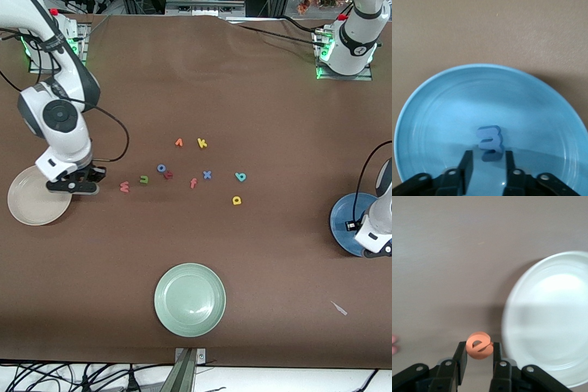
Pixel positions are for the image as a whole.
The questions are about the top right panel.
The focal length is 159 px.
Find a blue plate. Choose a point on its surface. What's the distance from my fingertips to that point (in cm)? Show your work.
Where the fingertips would meet: pixel (488, 159), depth ~ 16.4 cm
Blue plate: pixel (448, 106), depth ~ 16.0 cm
Ahead = object depth - fingertip depth = 16.0 - 16.4 = -0.4 cm
Right of the fingertips ~ -4.0 cm
Down from the fingertips ~ -5.6 cm
Total distance = sqrt(ahead**2 + right**2 + down**2) = sqrt((-0.4)**2 + (-4.0)**2 + (-5.6)**2) = 6.9 cm
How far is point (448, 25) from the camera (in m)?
0.151
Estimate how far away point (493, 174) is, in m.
0.169
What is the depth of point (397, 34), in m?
0.162
